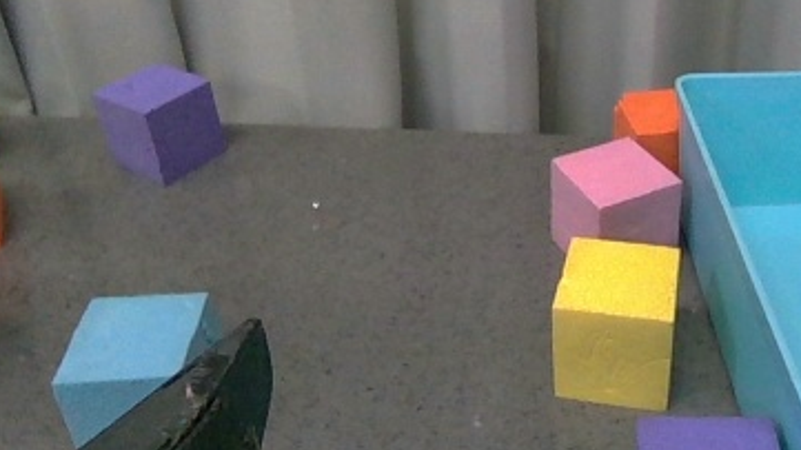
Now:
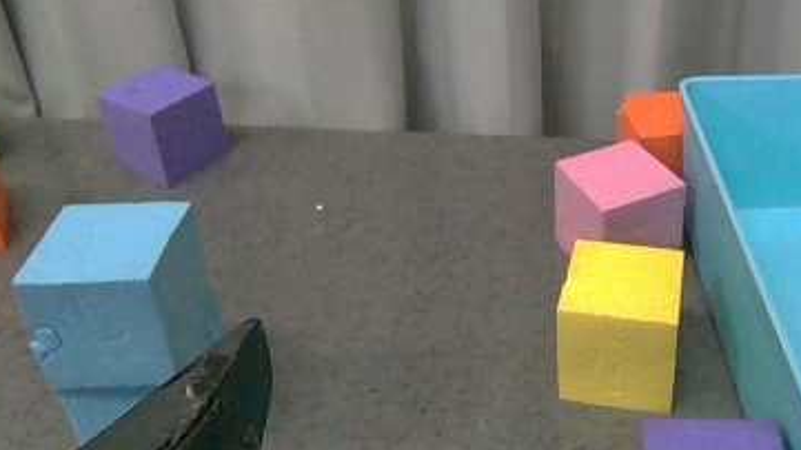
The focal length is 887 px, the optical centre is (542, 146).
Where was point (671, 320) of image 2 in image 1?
[667, 317]
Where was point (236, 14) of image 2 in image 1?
[232, 12]
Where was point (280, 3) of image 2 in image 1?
[276, 1]
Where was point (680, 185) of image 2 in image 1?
[676, 182]
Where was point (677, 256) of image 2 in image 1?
[673, 253]
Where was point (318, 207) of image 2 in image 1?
[314, 205]
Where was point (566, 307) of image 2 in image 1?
[562, 304]
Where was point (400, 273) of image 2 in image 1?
[396, 271]
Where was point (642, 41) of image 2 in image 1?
[639, 38]
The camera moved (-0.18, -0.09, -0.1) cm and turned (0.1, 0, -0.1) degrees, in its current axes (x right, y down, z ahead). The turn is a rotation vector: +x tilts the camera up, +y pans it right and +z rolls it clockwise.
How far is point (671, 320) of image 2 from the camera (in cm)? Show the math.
In image 1: (667, 317)
Lens distortion: small
Corrected for the turn = (667, 317) rotated by (-0.1, 0, 0.1) degrees = (667, 319)
Parallax in x = 667 - 671 = -4 px, too small to triangulate
Depth ~ 42.7 cm
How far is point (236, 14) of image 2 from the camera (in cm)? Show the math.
In image 1: (232, 12)
Lens distortion: small
Corrected for the turn = (232, 12) rotated by (-0.1, 0, 0.1) degrees = (232, 13)
Parallax in x = 232 - 236 = -4 px, too small to triangulate
Depth ~ 70.0 cm
